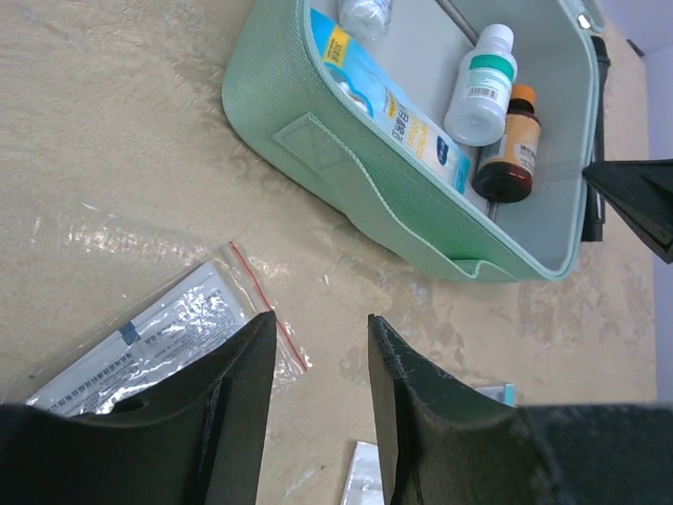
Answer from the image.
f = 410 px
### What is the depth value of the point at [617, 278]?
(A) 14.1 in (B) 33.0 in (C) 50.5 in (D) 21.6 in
D

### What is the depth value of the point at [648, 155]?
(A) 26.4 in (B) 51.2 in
A

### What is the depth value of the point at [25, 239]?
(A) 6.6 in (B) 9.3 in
A

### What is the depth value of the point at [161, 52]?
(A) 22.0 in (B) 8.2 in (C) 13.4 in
B

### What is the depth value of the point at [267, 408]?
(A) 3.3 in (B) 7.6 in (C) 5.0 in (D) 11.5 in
C

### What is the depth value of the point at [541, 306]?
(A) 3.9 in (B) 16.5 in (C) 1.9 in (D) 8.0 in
B

